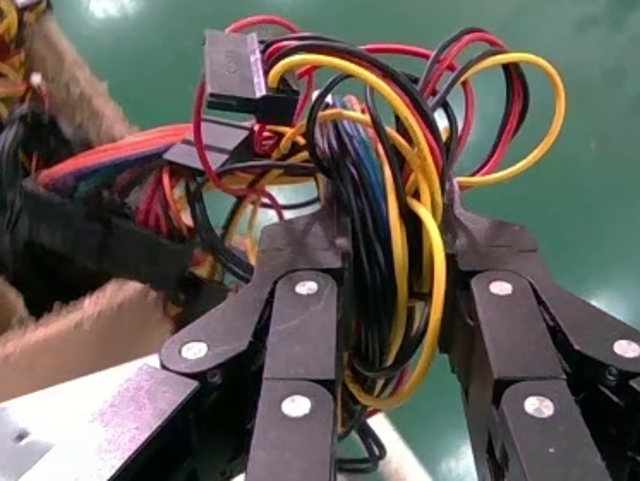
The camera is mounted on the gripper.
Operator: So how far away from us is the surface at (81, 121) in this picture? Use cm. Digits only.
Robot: 46.7
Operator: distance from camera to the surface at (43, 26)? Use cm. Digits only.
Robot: 47.9
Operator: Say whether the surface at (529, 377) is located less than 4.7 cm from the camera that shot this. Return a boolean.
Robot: false
